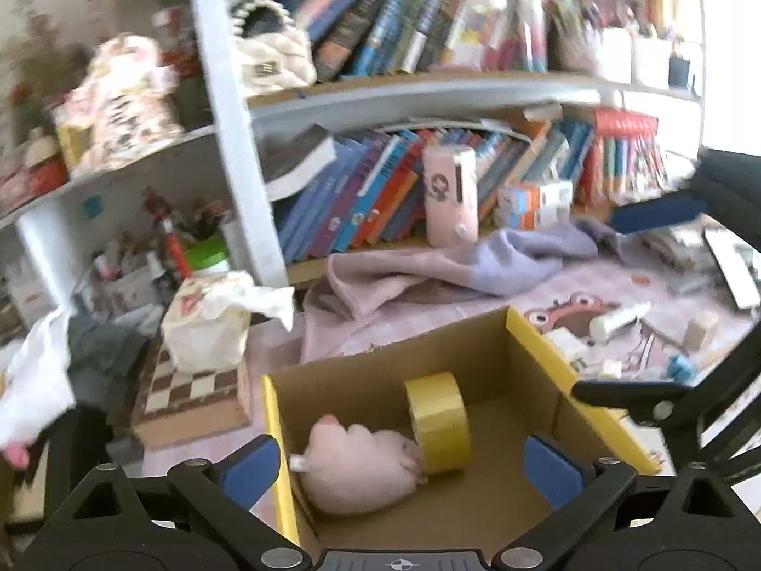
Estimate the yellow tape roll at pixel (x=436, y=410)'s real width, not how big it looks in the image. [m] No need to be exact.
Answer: ~0.04 metres
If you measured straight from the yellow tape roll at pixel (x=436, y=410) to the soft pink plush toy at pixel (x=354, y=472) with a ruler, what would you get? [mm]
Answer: ~84 millimetres
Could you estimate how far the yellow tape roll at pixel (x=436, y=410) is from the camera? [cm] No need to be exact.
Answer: ~33 centimetres
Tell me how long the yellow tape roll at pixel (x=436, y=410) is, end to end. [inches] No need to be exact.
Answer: ~3 inches
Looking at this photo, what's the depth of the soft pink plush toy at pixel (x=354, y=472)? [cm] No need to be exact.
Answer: ~31 centimetres
